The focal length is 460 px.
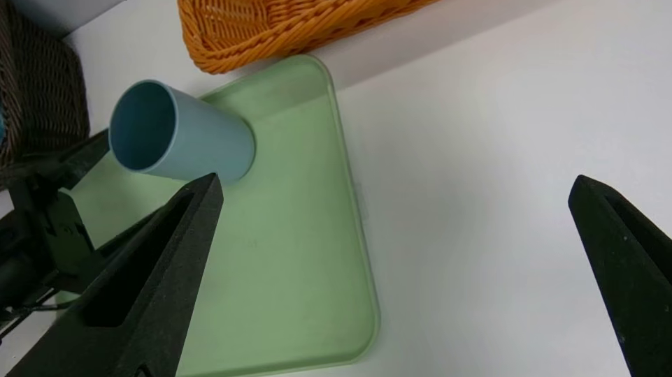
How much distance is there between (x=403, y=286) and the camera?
35.0 cm

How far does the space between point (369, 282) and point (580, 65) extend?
0.729 feet

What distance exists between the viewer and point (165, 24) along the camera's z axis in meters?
0.512

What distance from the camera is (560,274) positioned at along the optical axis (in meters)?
0.301

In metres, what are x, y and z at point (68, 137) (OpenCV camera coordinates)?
(-0.294, -0.056, 0.512)

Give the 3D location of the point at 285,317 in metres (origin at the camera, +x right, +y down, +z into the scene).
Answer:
(-0.043, 0.112, 0.391)

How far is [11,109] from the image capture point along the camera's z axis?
0.437 meters

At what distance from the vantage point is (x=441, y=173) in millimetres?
350

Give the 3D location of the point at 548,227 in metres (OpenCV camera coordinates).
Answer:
(0.149, 0.027, 0.310)

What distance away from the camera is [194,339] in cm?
43.1

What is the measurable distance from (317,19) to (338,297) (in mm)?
213

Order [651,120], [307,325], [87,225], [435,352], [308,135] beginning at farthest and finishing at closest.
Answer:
[87,225] > [308,135] > [307,325] > [435,352] > [651,120]

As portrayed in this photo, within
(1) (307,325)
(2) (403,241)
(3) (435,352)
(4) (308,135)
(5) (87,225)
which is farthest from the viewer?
(5) (87,225)

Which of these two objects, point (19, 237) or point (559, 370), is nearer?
point (559, 370)

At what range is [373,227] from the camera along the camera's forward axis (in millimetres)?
369

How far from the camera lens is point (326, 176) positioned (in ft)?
1.290

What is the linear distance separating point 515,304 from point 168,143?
0.311 m

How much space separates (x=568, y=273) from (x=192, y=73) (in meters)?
0.399

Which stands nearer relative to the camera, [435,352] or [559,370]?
[559,370]

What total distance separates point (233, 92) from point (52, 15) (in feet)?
0.892

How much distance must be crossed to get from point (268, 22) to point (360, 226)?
0.211 metres

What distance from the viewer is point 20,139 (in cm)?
44.2

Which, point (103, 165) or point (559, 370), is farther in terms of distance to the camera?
point (103, 165)
